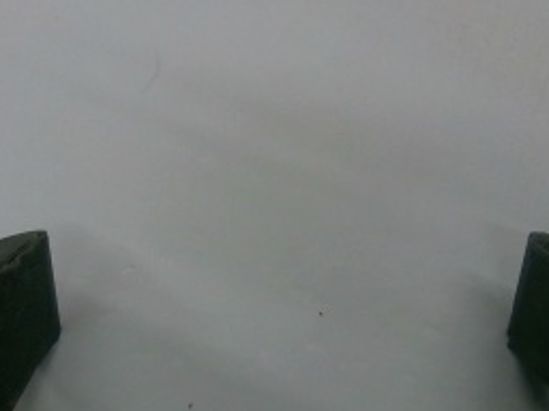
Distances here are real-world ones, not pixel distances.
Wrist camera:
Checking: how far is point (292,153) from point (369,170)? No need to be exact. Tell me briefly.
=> The distance from point (292,153) to point (369,170) is 22 millimetres.
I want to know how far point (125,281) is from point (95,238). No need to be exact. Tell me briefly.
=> Straight-line distance, point (125,281) to point (95,238): 16 millimetres.
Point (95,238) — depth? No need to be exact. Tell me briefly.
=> Point (95,238) sits 129 millimetres from the camera.
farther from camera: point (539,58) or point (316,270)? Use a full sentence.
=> In terms of distance to the camera, between point (539,58) and point (316,270) the larger belongs to point (539,58).
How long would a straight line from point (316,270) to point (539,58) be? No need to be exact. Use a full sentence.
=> The actual distance between point (316,270) and point (539,58) is close to 97 millimetres.
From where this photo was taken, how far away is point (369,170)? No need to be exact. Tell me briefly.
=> From the lens, point (369,170) is about 136 millimetres away.
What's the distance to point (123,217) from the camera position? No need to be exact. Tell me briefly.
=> In camera coordinates, point (123,217) has a depth of 131 millimetres.
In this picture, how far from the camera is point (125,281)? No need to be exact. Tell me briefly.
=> The camera sees point (125,281) at a depth of 126 millimetres.
